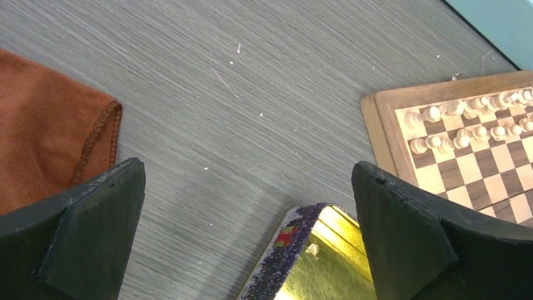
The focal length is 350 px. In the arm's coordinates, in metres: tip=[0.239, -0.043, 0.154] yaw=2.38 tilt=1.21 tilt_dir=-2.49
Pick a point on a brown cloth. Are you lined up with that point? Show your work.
Brown cloth: at (14, 127)
Where the gripper would land if lowered straight down: (178, 200)
Gap right in the picture ≈ -0.109 m
Gap up in the picture ≈ 0.034 m
Picture right, in the arm's axes = (cos(yaw), sin(yaw)) = (cos(2.38), sin(2.38)) = (-0.724, 0.690)
Picture up, in the arm's axes = (-sin(yaw), cos(yaw)) = (-0.690, -0.724)
Move = gap right × picture right + gap up × picture up = -0.109 × (-0.724, 0.690) + 0.034 × (-0.690, -0.724) = (0.055, -0.100) m
Goal = tip + move = (0.239, -0.043) + (0.055, -0.100) = (0.294, -0.143) m
Length of the move = √(0.055² + (-0.100)²) = 0.114 m
Lined up (within 0.02 m)? 0.114 ≥ 0.02, so no
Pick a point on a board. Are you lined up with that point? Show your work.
Board: at (485, 176)
Where the gripper would land if lowered straight down: (178, 200)
Gap right in the picture ≈ 0.327 m
Gap up in the picture ≈ 0.035 m
Picture right, in the arm's axes = (cos(yaw), sin(yaw)) = (cos(2.38), sin(2.38)) = (-0.724, 0.690)
Picture up, in the arm's axes = (-sin(yaw), cos(yaw)) = (-0.690, -0.724)
Move = gap right × picture right + gap up × picture up = 0.327 × (-0.724, 0.690) + 0.035 × (-0.690, -0.724) = (-0.261, 0.200) m
Goal = tip + move = (0.239, -0.043) + (-0.261, 0.200) = (-0.022, 0.157) m
Length of the move = √((-0.261)² + 0.200²) = 0.329 m
Lined up (within 0.02 m)? 0.329 ≥ 0.02, so no
